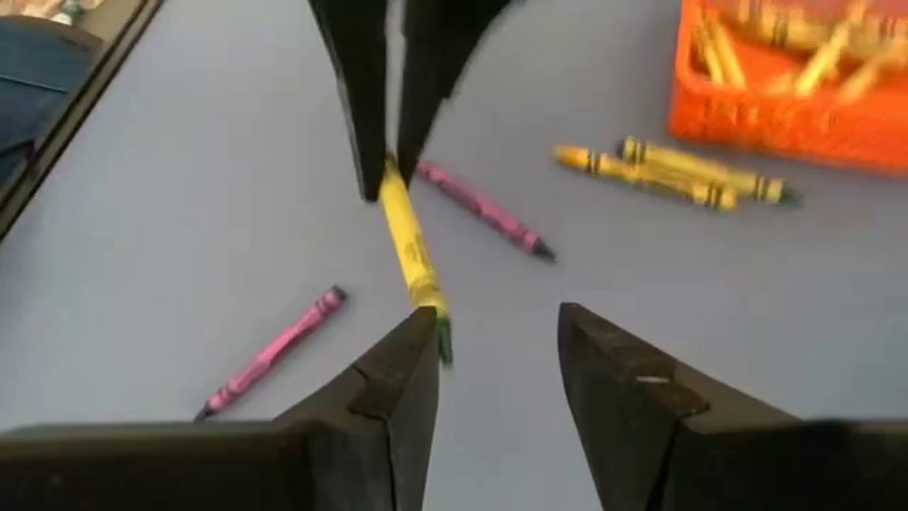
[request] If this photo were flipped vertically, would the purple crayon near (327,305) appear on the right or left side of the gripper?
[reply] left
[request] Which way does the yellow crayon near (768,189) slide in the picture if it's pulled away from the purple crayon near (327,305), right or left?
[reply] right
